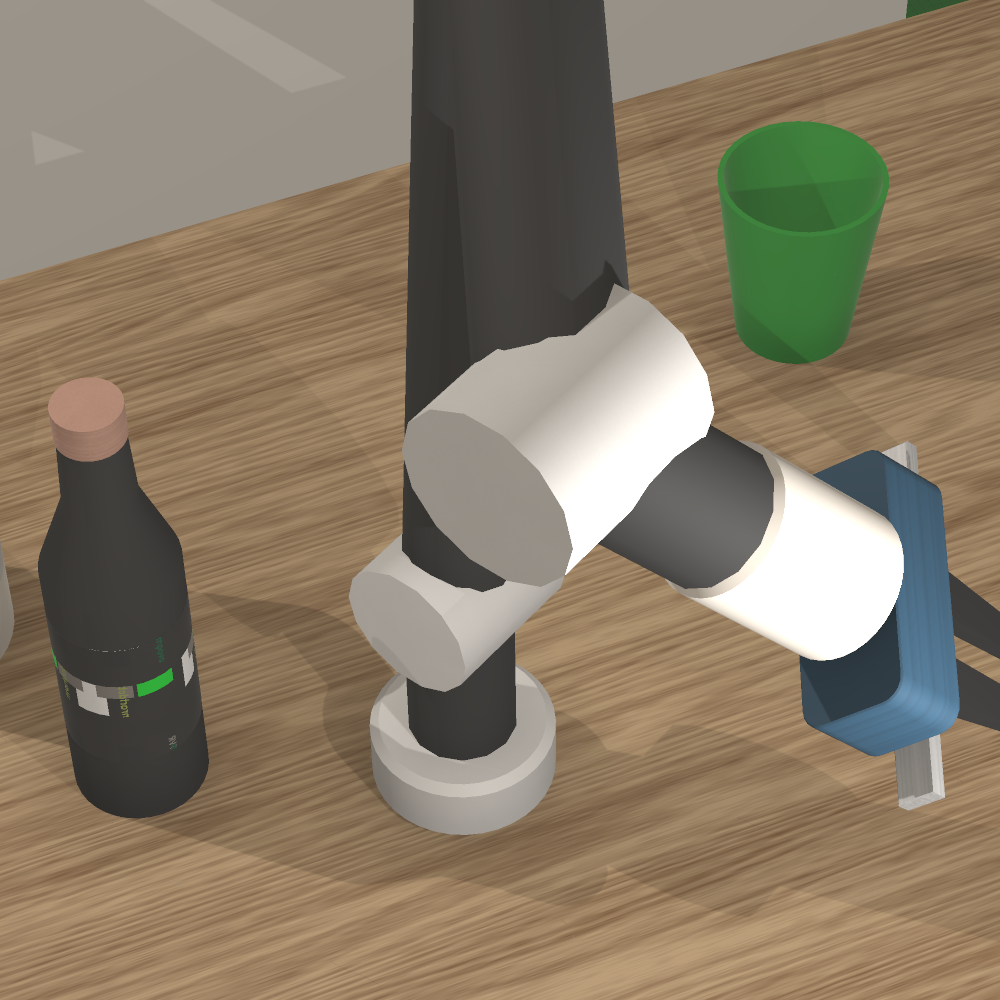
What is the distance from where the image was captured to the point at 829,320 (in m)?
1.592

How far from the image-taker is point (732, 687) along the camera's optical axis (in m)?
1.476

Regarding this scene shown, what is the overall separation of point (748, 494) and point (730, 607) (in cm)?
4.1

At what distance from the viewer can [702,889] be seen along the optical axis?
4.597ft

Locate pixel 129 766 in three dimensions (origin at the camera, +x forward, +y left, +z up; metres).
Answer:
(1.403, 0.160, -0.115)

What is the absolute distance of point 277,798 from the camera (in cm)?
143.7

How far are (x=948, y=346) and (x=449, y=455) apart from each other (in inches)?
29.14

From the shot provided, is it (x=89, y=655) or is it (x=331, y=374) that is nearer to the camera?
(x=89, y=655)

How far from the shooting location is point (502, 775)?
4.594 ft

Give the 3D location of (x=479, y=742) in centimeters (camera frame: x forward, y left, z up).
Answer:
(139.9, 0.9, -10.4)

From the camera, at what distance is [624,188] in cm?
170.3

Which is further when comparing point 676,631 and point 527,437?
point 676,631

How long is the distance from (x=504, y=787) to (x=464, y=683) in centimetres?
5.9

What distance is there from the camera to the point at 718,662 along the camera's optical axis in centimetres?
148.6

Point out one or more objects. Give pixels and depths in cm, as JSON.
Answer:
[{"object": "bottle", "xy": [118, 617], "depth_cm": 133.1}]

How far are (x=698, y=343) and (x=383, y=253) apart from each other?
0.173m

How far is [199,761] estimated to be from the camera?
1.431 meters

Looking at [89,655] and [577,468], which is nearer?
[577,468]
